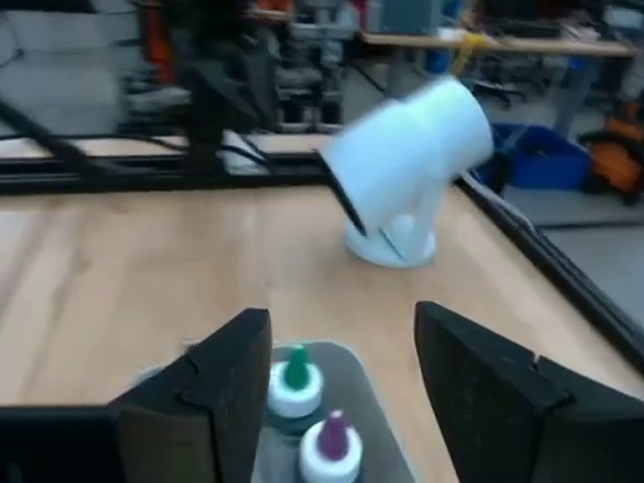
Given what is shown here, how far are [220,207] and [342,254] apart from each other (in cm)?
17.2

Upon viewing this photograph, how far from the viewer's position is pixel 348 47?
2.05 m

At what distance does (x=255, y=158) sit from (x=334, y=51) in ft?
5.23

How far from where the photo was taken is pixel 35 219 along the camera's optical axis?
1.596 feet

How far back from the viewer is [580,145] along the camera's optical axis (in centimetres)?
259.4

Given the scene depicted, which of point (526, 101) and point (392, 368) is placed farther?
point (526, 101)

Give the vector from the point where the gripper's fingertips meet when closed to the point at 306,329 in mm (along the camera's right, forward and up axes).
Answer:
(-20, 279, -60)

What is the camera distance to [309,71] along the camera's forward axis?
2039mm

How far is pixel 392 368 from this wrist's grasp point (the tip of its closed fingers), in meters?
0.27

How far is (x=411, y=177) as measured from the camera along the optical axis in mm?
405

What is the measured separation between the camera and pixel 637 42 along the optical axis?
2463 mm

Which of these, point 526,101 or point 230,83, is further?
point 526,101

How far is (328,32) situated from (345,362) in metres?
1.93

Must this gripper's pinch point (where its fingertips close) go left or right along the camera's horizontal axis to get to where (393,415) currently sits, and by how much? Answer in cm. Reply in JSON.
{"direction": "right", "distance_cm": 4.8}

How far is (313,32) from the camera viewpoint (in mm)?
1909

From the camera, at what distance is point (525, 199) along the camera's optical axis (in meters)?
2.38

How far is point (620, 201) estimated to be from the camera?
96.86 inches

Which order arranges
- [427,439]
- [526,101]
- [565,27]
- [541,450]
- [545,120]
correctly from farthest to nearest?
[526,101] → [545,120] → [565,27] → [427,439] → [541,450]

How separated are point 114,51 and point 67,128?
0.64 metres

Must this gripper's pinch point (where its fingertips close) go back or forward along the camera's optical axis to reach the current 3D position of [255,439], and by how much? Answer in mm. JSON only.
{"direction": "back", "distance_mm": 23}

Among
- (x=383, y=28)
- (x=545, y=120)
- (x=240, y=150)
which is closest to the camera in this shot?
(x=240, y=150)

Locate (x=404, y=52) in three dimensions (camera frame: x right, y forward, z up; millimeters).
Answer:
(391, 2091, 899)

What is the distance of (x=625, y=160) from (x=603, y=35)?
0.73 m

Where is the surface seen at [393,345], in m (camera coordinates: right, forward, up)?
(0.062, 0.383, -0.091)

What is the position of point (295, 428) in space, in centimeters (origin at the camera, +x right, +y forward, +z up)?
(-1.4, 22.4, -9.7)

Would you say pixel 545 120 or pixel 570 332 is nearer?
pixel 570 332

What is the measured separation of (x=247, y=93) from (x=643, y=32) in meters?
3.28
